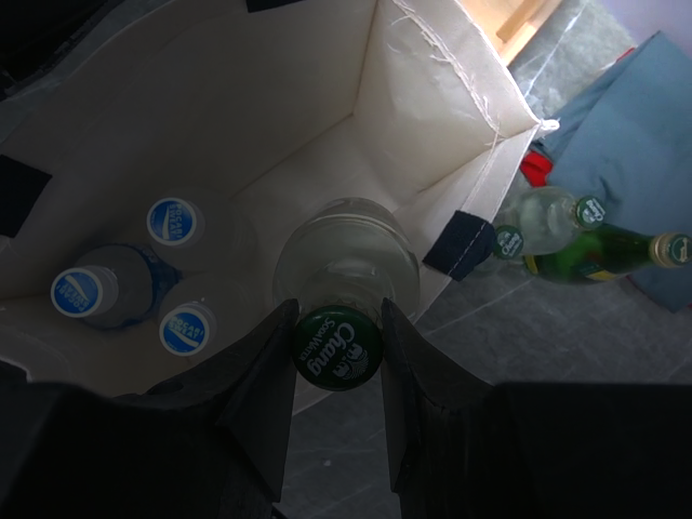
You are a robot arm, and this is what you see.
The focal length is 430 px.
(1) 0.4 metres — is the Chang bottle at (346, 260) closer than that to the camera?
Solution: yes
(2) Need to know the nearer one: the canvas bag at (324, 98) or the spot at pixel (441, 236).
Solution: spot at pixel (441, 236)
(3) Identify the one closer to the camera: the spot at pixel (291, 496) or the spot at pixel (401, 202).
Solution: spot at pixel (291, 496)
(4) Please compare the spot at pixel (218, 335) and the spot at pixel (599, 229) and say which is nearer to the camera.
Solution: spot at pixel (218, 335)
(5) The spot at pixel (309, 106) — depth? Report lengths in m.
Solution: 0.402
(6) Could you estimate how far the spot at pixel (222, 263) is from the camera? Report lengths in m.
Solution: 0.327
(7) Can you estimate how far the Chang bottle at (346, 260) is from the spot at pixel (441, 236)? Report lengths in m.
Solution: 0.103
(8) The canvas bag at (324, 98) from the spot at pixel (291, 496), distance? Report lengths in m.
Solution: 0.379
